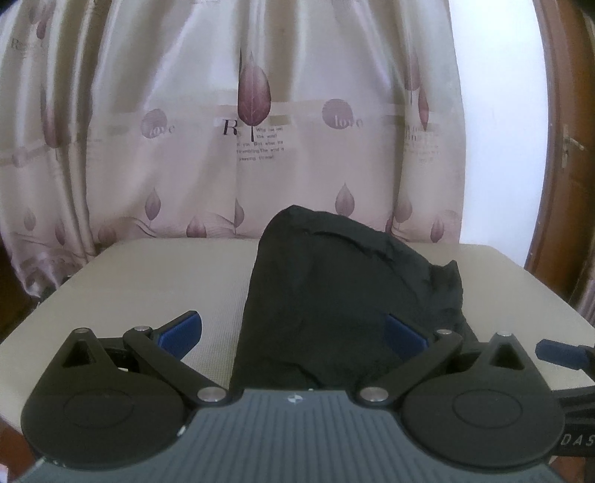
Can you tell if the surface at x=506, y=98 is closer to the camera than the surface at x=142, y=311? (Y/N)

N

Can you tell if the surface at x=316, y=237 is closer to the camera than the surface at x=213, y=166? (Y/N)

Y

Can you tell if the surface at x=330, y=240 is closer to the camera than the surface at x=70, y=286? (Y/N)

Y

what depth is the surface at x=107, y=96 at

Around 51.0 cm

